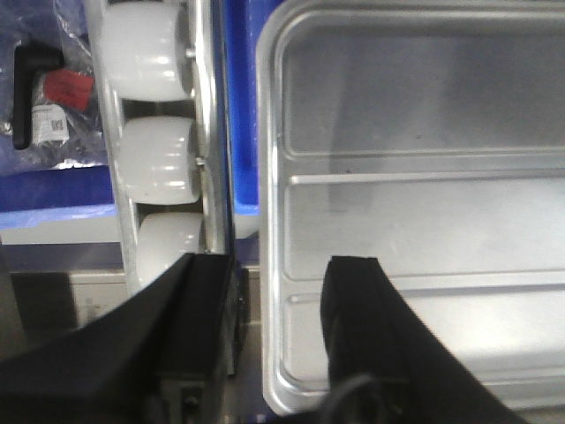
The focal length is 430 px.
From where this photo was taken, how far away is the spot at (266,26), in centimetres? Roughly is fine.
12 centimetres
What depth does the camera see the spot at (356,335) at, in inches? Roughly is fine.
3 inches
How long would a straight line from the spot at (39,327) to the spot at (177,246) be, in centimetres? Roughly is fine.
10 centimetres
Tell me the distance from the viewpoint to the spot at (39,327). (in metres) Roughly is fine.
0.21 metres
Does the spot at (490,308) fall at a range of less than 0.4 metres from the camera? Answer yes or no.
yes
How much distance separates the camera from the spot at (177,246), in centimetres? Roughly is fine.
16 centimetres
